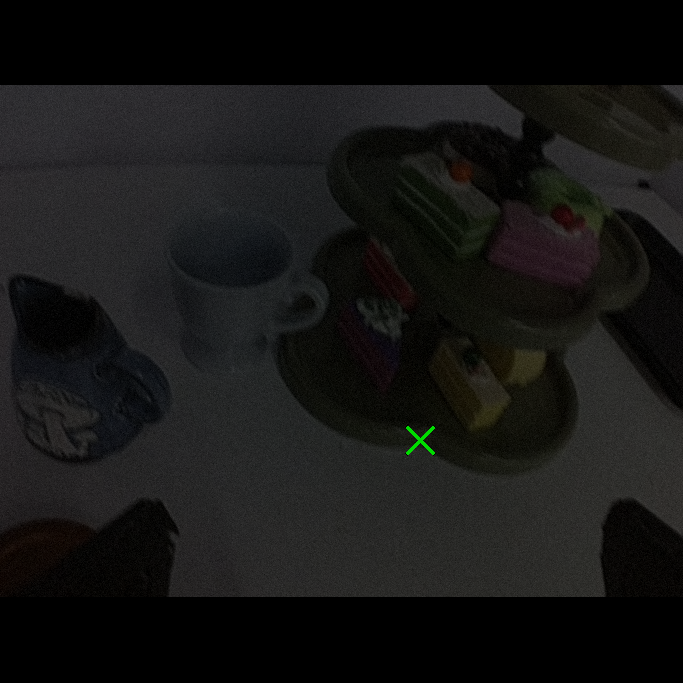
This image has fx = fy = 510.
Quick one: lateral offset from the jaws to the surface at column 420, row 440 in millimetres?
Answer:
21 right
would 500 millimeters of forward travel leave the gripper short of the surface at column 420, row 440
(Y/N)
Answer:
N
